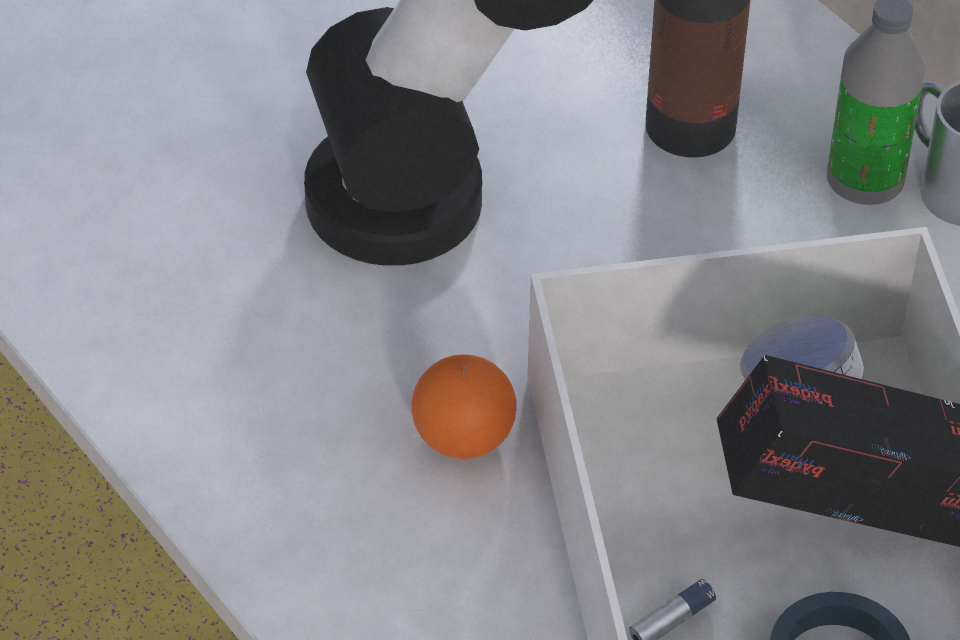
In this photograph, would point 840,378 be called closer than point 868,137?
Yes

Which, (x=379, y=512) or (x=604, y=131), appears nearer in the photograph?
(x=379, y=512)

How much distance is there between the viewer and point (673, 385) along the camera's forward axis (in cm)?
203.0

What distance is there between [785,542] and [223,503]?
16.26 inches

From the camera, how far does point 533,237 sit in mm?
2135

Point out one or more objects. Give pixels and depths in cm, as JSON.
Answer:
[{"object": "battery", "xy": [673, 612], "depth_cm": 186.8}]

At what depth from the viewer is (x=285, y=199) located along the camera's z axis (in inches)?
85.07

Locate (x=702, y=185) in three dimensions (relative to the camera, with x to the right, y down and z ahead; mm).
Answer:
(182, -110, 2174)

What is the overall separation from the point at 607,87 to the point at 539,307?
38.0 cm

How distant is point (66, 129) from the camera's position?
221.2cm

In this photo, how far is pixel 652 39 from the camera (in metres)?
2.141

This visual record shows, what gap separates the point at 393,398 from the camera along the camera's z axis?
2024mm

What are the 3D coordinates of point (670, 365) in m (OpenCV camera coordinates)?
(0.147, 0.035, 2.043)

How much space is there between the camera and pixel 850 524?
6.379 ft

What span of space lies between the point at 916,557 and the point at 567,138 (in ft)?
1.622

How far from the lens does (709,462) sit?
78.00 inches

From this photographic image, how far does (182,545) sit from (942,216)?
67.6 cm

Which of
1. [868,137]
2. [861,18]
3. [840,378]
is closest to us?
[840,378]
